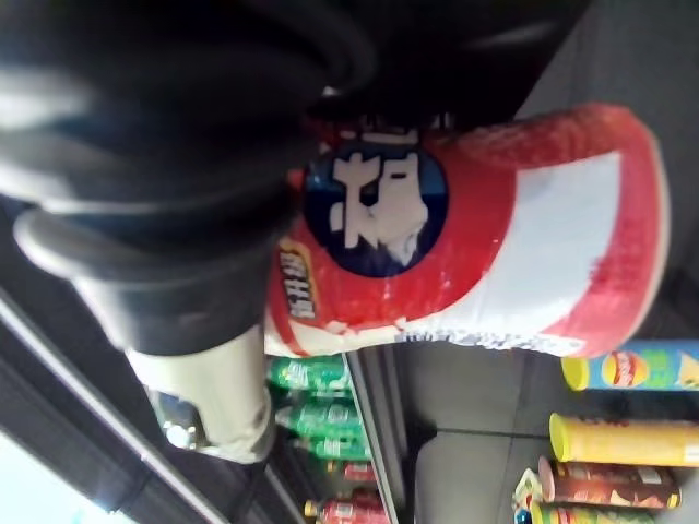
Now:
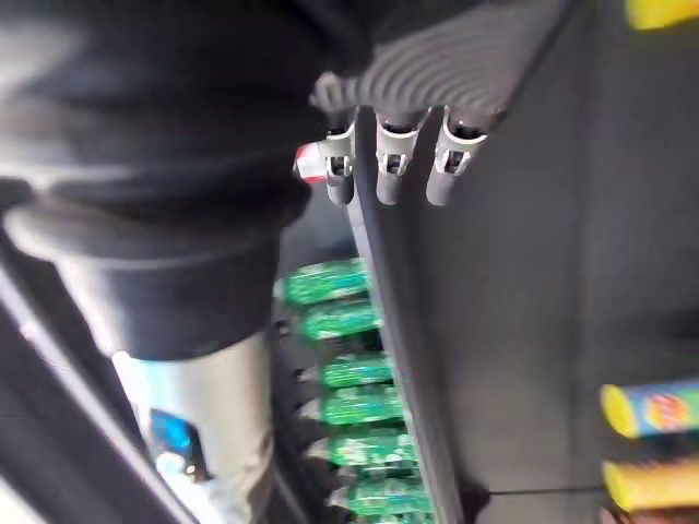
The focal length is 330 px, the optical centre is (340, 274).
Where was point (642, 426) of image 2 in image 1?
[596, 382]
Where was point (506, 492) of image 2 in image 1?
[453, 430]
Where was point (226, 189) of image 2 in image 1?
on the gripper
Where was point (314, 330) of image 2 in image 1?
hidden
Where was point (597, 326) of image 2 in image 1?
hidden
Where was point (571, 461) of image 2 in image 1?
[520, 408]
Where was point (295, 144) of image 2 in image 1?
on the gripper
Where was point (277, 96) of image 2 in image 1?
on the gripper
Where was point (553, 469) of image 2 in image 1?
[500, 414]
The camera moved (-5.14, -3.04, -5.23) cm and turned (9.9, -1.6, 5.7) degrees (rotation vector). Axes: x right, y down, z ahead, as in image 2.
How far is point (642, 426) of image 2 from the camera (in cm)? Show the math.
Same point in image 1: (596, 382)
Lens distortion: small
Corrected for the turn = (596, 382) rotated by (-9.9, 1.6, -5.7) degrees = (643, 423)
Shift in y = 423 − 426 = -3 px, too small to triangulate
Depth by eye ≈ 41.4 cm
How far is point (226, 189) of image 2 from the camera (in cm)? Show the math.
Same point in image 1: it moves with the camera, so can't triangulate
Depth by eye ≈ 5.5 cm
